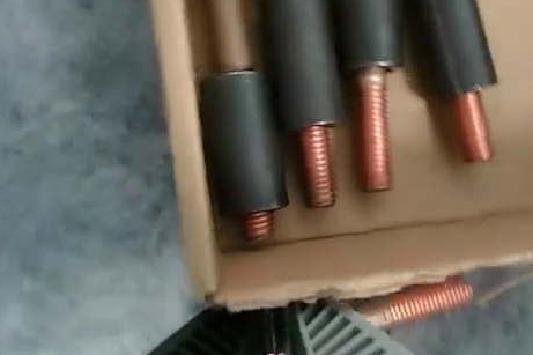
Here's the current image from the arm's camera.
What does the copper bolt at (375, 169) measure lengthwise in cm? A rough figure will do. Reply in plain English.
I'd guess 3 centimeters.
